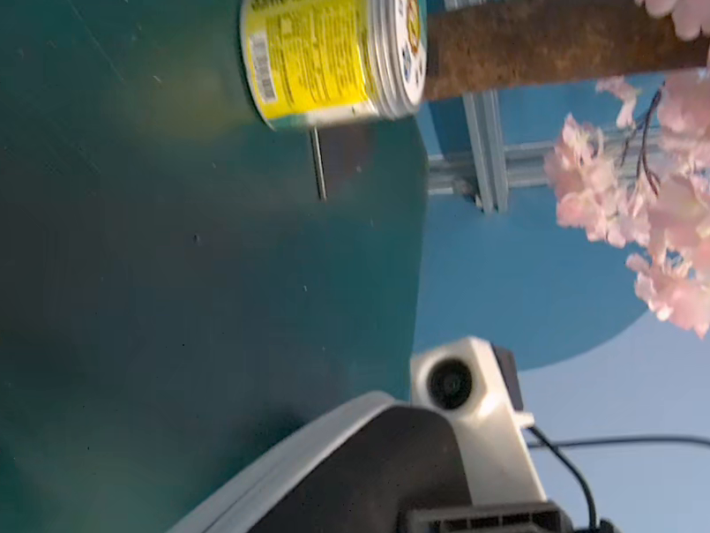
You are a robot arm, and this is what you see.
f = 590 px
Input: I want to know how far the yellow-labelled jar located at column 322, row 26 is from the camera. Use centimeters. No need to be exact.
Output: 33cm
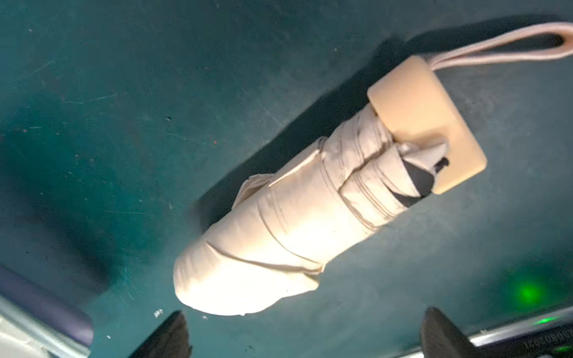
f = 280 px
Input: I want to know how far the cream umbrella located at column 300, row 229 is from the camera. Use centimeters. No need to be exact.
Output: 13cm
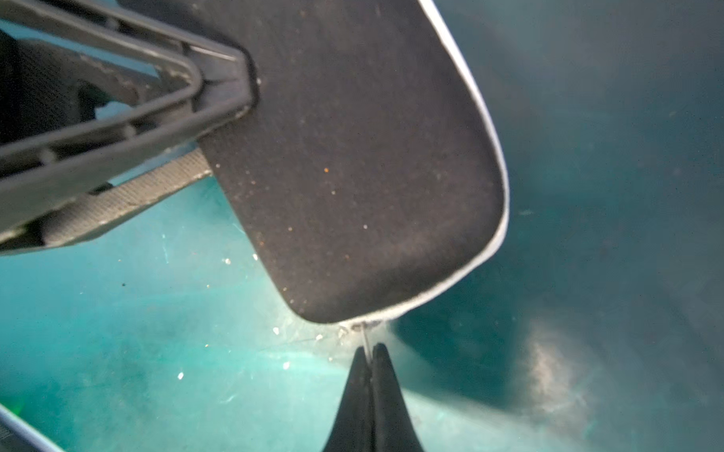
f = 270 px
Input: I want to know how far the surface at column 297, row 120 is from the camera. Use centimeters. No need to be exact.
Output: 8cm
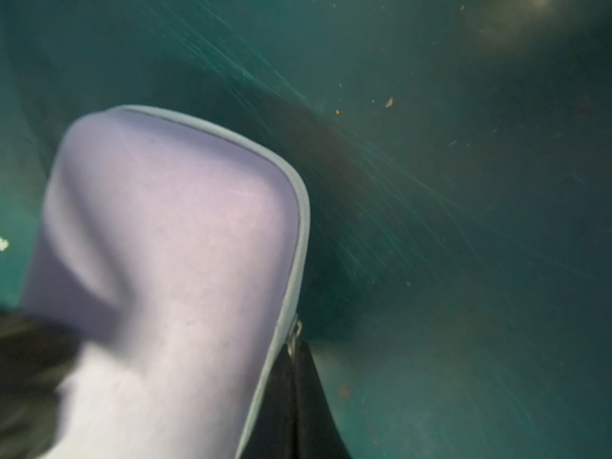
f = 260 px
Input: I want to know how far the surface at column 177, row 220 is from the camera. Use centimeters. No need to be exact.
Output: 7cm
